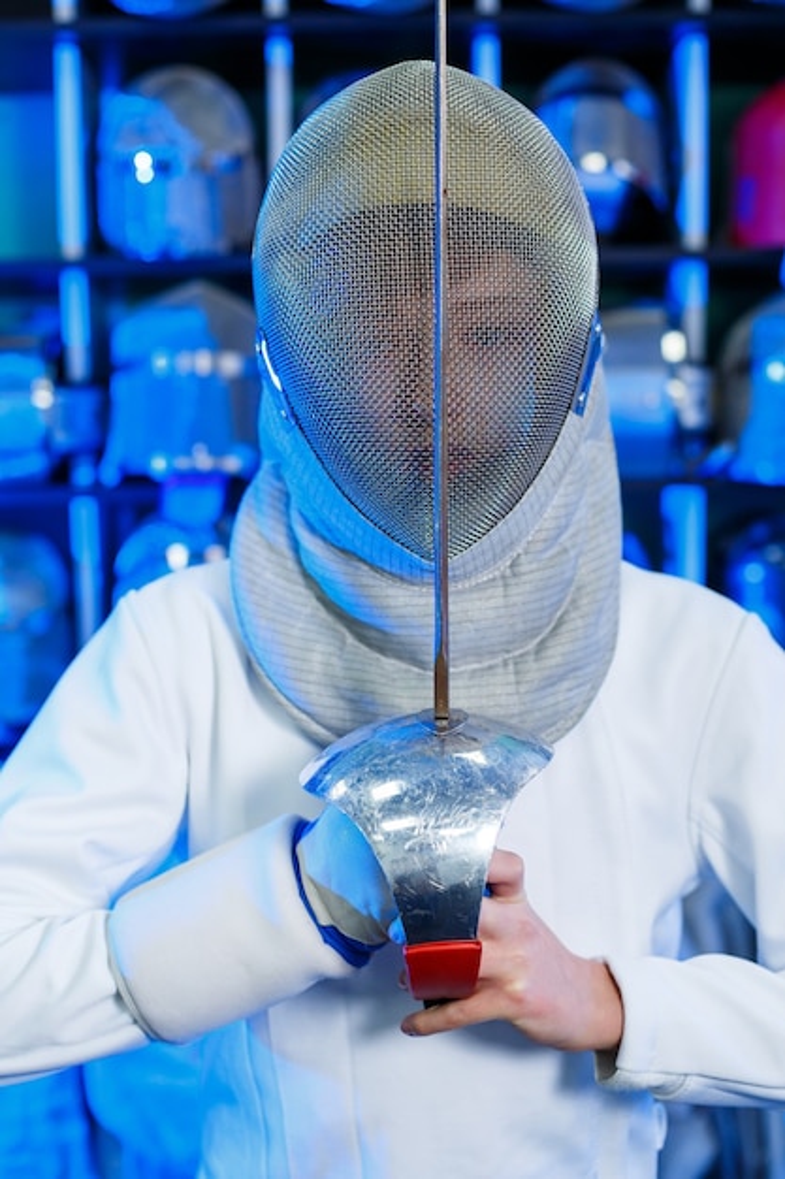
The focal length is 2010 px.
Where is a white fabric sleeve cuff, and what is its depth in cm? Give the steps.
Pixel: (217, 938)
Edge pixels: (123, 997), (298, 888)
Size in pixels = sqrt((298 - 123)^2 + (997 - 888)^2) = 206 px
True size: about 11.7 cm
Depth = focal length * true size / size in pixels = 2010 * 11.7 / 206 = 114.2 cm
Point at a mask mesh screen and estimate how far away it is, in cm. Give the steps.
Pixel: (386, 296)
Edge pixels: (413, 63), (432, 556)
Size in pixels = sqrt((432 - 413)^2 + (556 - 63)^2) = 493 px
True size: about 29.3 cm
Depth = focal length * true size / size in pixels = 2010 * 29.3 / 493 = 119.5 cm
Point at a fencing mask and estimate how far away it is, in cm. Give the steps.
Pixel: (379, 419)
Edge pixels: (418, 63), (430, 695)
Size in pixels = sqrt((430 - 418)^2 + (695 - 63)^2) = 632 px
True size: about 38.3 cm
Depth = focal length * true size / size in pixels = 2010 * 38.3 / 632 = 121.8 cm
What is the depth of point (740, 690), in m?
1.268
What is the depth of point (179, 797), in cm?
128.3
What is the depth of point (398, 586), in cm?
122.7
